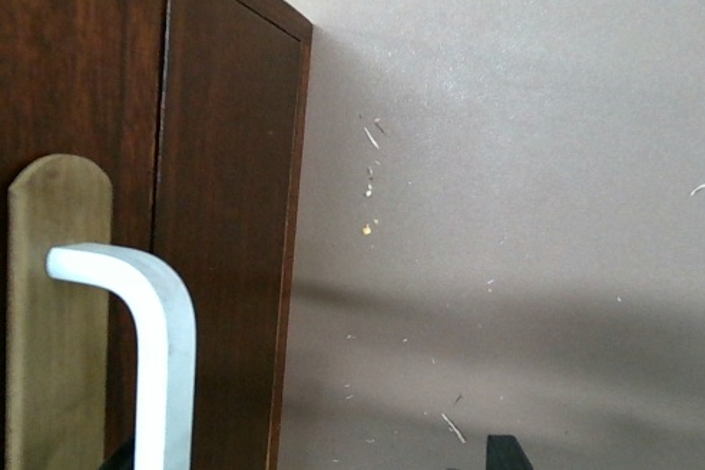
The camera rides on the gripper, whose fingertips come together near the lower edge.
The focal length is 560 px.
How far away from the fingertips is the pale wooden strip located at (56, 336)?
About 3 inches.
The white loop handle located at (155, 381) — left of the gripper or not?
Yes.
